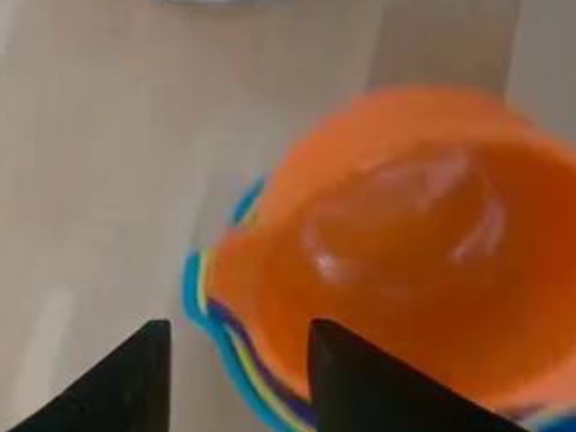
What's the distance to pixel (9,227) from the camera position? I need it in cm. 20.0
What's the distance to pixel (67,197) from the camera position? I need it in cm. 20.5
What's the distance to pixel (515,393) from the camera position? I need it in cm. 13.6
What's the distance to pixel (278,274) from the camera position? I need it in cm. 14.1
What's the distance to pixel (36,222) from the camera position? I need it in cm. 20.2
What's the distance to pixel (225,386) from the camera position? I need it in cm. 19.1
